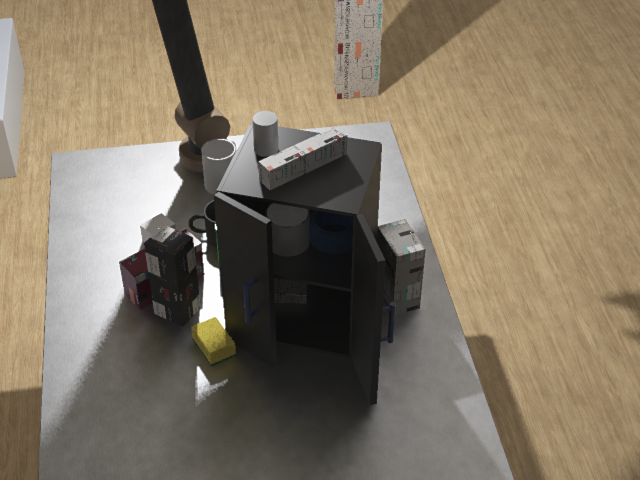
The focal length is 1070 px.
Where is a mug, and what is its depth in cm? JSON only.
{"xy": [216, 161], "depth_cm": 244.7}
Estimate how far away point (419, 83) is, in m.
3.912
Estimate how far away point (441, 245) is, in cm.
327.3
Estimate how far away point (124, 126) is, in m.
3.716
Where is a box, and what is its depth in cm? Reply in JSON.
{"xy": [302, 158], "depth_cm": 193.7}
